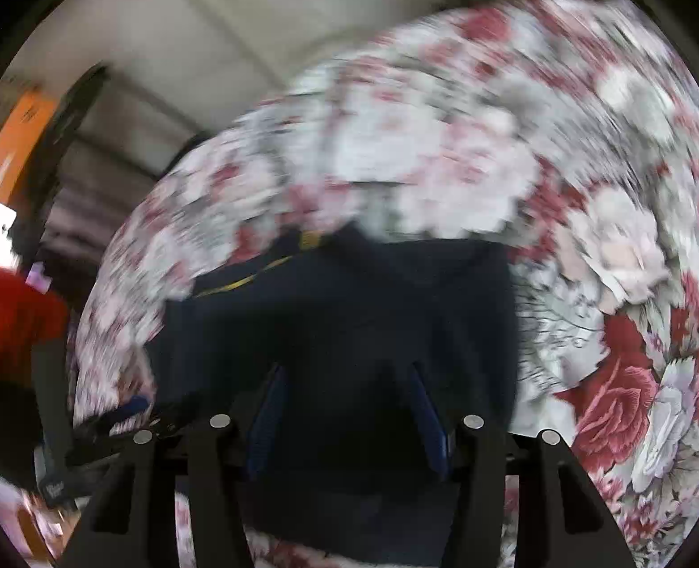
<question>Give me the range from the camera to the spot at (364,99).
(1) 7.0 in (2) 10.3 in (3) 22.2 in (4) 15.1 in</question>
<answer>1</answer>
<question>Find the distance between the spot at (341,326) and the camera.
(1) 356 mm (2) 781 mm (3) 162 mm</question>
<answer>3</answer>
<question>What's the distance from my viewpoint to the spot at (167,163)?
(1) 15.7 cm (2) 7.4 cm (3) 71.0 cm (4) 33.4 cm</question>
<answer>3</answer>
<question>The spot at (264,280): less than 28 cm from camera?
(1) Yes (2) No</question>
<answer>1</answer>
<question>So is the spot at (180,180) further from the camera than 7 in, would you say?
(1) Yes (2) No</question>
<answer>1</answer>
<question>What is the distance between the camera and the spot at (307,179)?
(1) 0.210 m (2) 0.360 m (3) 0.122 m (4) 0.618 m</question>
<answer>1</answer>
